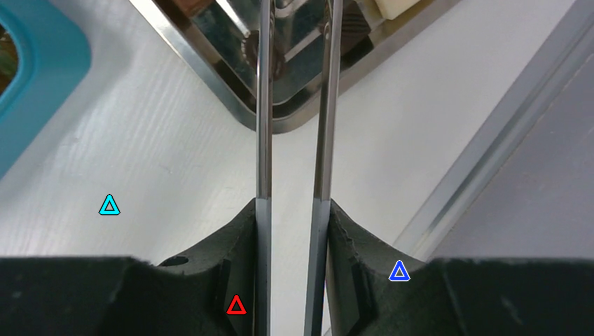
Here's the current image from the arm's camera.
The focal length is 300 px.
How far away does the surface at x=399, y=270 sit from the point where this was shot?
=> 6.5cm
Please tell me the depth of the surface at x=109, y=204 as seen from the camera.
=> 23.5cm
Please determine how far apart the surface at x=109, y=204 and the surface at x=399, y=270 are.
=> 23.9cm
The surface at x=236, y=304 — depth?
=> 7.7cm
